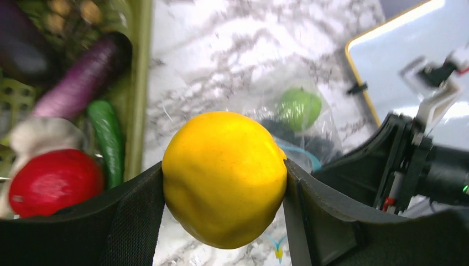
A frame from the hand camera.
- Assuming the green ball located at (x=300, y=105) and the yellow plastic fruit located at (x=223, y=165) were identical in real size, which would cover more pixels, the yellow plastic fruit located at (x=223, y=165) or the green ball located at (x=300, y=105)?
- The yellow plastic fruit.
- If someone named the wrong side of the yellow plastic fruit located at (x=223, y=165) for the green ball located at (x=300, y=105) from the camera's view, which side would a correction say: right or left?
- Right.
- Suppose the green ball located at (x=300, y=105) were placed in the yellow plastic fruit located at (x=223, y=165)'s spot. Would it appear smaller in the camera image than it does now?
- No.
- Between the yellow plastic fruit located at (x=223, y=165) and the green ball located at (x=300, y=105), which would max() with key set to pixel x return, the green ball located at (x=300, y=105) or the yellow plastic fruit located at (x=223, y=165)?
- The green ball.
